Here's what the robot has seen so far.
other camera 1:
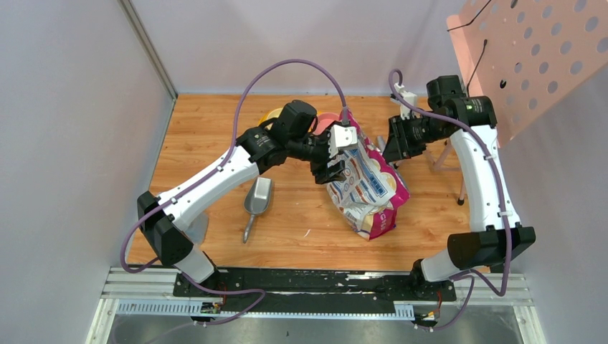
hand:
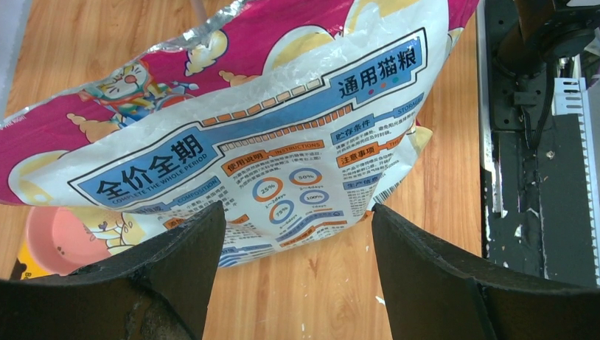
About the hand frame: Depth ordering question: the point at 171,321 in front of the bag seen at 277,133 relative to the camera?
yes
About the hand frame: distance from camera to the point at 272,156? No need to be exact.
21 centimetres
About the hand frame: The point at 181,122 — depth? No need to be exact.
17 centimetres
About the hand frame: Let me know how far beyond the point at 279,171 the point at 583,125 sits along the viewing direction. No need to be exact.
17 centimetres
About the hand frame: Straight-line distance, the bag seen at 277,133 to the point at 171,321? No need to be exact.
13 centimetres
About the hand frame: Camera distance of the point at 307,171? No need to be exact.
24 centimetres
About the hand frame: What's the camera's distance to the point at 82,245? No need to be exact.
41 centimetres
